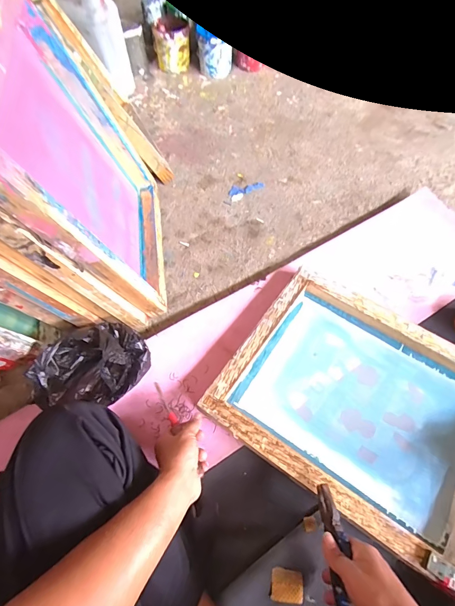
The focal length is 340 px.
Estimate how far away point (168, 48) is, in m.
1.129
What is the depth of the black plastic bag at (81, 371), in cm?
62.4
